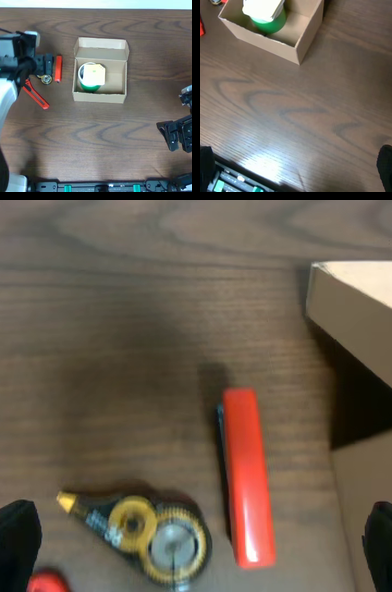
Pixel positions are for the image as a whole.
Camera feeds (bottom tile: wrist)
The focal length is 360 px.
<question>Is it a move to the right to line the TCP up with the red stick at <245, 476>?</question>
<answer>yes</answer>
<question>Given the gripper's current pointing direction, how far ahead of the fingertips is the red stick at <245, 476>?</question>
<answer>9.1 cm</answer>
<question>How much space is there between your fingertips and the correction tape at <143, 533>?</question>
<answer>12.9 cm</answer>
